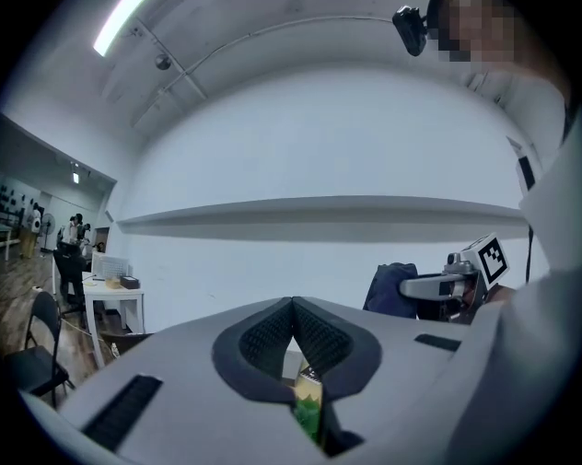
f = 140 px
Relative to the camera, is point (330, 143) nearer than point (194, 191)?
Yes
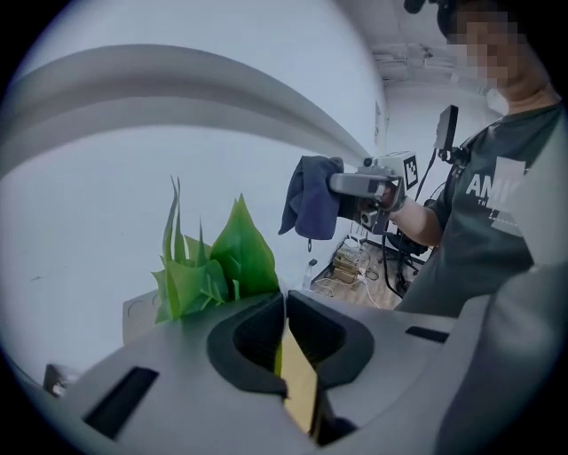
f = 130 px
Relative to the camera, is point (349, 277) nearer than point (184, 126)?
No
